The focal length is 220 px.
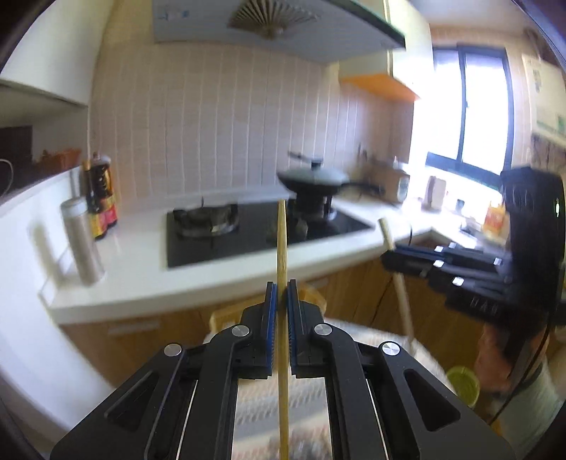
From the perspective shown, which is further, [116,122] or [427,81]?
[427,81]

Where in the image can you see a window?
[467, 116]

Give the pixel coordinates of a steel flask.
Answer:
(80,245)

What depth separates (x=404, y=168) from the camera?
1086mm

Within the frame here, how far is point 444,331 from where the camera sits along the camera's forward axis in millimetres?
848

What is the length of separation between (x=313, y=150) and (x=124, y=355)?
1207 mm

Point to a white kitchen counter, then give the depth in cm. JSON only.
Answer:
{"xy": [141, 275], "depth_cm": 42.8}

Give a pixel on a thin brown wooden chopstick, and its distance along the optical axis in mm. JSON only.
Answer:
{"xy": [282, 245], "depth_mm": 140}

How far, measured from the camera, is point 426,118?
1179 millimetres

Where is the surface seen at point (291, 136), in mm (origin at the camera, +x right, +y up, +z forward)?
(41, 493, 1018)

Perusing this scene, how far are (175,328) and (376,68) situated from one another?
1.290 meters

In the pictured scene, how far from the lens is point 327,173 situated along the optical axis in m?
0.805

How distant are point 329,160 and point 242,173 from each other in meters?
0.522

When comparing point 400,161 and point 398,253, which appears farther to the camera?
point 400,161

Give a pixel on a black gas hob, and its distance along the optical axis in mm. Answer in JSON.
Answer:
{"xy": [248, 230], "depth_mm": 692}

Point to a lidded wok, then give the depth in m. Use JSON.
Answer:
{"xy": [314, 180], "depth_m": 0.732}

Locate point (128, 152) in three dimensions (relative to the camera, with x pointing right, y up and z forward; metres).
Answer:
(-0.639, 0.339, 0.684)

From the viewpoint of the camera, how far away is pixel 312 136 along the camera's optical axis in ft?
3.515

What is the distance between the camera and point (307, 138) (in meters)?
1.061

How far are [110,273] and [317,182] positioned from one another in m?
0.691

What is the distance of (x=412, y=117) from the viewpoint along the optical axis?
44.54 inches

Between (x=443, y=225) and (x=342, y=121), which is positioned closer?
(x=443, y=225)

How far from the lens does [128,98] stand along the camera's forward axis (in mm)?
582
